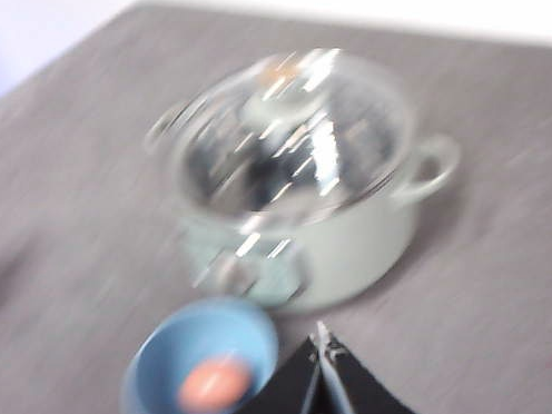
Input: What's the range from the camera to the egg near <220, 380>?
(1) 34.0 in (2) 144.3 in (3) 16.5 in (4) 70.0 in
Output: (3)
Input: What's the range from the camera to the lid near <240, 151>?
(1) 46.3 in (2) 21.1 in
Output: (2)
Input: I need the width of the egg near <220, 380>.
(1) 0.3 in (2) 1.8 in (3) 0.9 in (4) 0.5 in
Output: (2)
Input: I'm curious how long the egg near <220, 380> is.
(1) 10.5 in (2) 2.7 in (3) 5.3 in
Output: (2)
